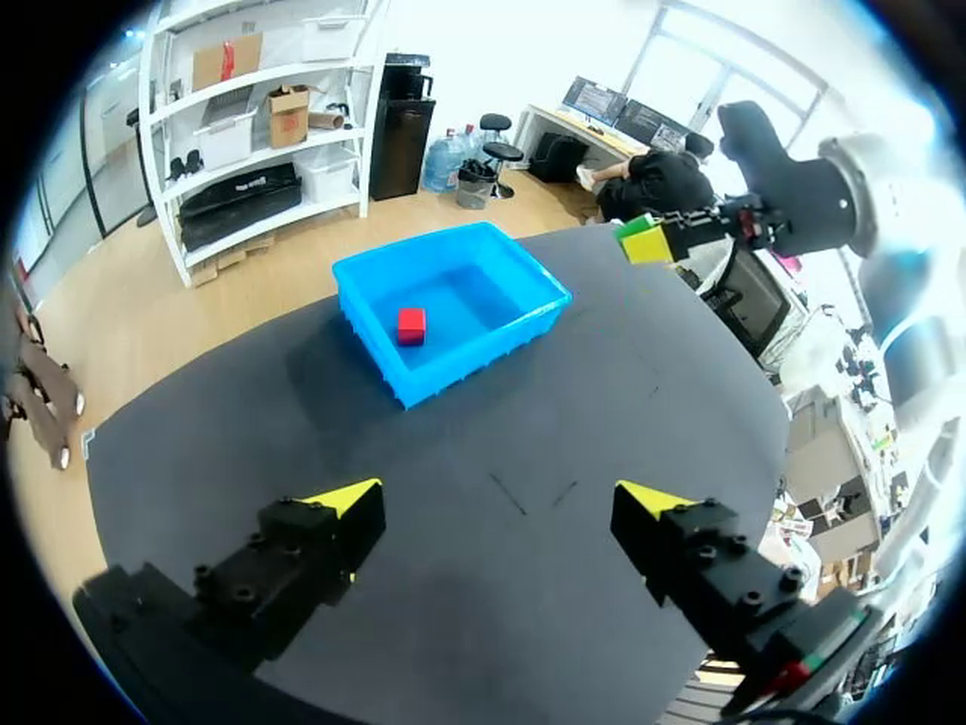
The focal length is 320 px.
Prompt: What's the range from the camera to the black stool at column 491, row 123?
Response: 1749 mm

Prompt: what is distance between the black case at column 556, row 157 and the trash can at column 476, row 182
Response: 1108 mm

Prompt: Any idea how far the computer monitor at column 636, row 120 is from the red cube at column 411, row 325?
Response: 2821 mm

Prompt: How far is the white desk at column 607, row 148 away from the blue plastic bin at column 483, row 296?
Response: 2158 mm

